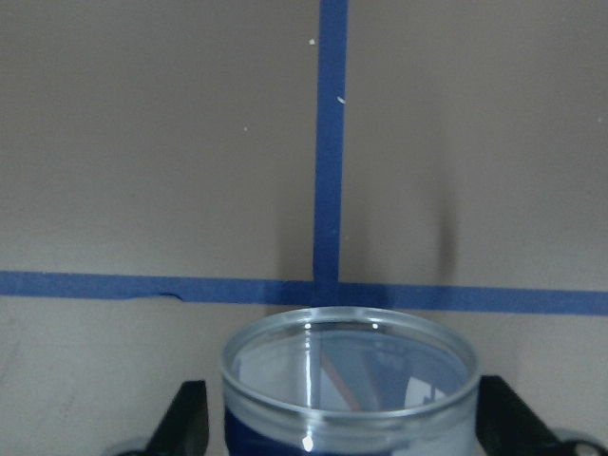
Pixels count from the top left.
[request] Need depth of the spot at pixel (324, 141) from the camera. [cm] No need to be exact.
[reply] 16 cm
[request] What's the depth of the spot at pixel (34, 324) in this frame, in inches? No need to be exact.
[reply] 7 in
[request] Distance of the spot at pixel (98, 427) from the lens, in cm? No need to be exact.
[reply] 18 cm
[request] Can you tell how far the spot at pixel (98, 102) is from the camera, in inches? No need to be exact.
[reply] 6 in
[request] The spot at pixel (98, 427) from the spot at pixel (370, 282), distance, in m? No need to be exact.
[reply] 0.12 m
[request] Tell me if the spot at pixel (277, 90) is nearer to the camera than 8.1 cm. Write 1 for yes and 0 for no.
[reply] 0
